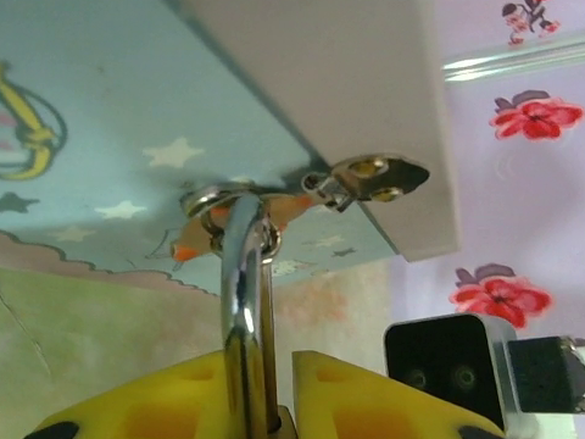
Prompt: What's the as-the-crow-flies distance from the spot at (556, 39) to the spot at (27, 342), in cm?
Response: Somewhere around 81.7 cm.

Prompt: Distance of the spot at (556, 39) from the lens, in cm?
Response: I'd estimate 72.1 cm.

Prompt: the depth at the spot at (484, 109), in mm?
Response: 754 mm from the camera.

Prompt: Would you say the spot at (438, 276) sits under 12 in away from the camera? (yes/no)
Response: no

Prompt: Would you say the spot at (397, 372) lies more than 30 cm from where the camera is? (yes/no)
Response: no

